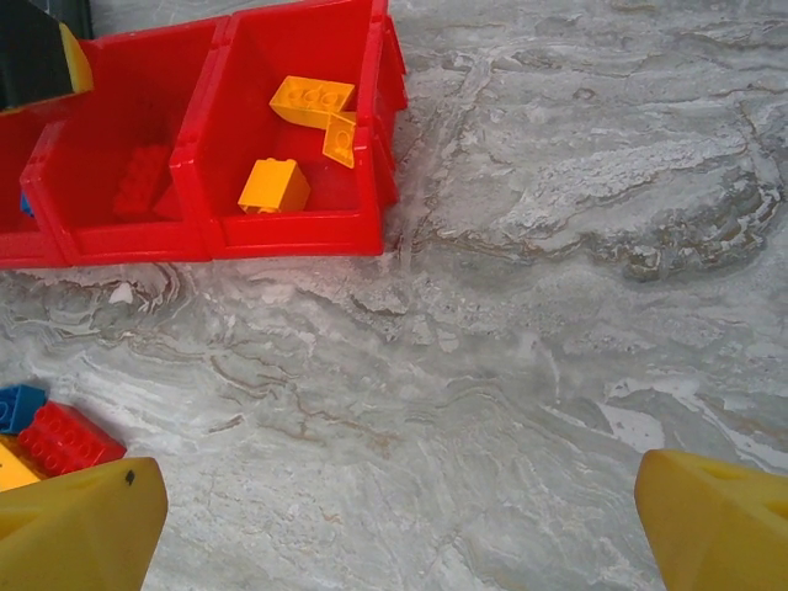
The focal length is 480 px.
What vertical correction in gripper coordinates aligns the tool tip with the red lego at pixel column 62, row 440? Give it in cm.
Down: 13.9 centimeters.
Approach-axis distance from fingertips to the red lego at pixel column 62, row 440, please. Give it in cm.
16.5 centimeters.
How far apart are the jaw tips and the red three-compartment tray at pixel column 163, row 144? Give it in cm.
40.2 centimeters.
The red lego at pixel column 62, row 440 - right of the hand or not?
No.
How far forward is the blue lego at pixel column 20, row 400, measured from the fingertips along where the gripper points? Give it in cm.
19.2 centimeters.
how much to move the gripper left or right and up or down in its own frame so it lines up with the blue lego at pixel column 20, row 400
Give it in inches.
Left: 10.0 inches, down: 5.1 inches.
